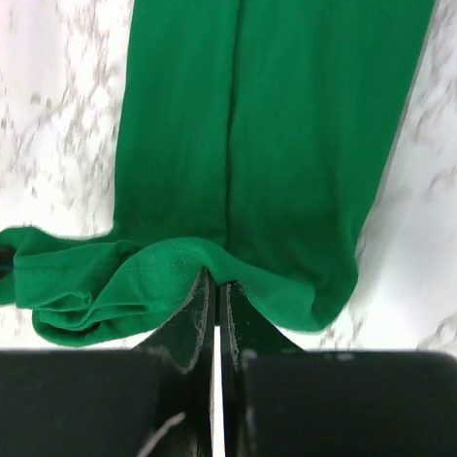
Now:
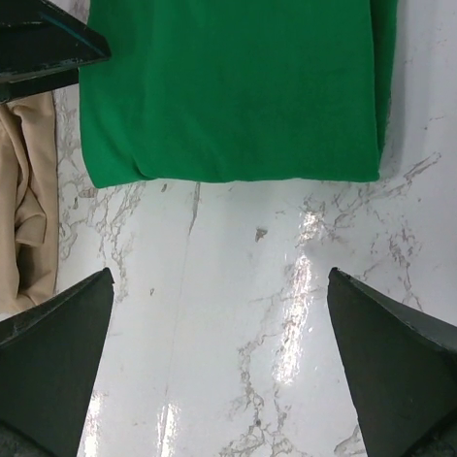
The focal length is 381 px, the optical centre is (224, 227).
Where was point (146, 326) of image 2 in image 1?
hidden
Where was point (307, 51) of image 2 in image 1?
out of view
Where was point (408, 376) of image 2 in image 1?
on the gripper
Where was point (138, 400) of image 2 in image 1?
hidden
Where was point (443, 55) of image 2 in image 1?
out of view
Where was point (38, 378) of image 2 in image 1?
on the gripper
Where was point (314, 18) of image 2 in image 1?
out of view
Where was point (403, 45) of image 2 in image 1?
out of view
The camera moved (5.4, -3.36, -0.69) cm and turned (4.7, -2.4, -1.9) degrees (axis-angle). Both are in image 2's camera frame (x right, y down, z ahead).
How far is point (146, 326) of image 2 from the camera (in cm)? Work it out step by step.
In image 1: hidden, so can't triangulate
Depth by eye ≈ 29.0 cm
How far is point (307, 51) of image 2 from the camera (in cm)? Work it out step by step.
In image 1: out of view, so can't triangulate
Depth by eye ≈ 18.4 cm
